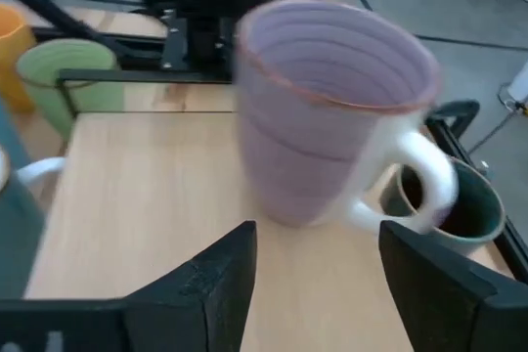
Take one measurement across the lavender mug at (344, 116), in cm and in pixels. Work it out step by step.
True size ≈ 7.5 cm
Edge pixels: (239, 116), (423, 116)
Size in the image = 423 - 239 = 184 px
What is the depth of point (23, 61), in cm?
30.7
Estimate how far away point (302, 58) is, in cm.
17.0
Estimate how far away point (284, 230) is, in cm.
19.2
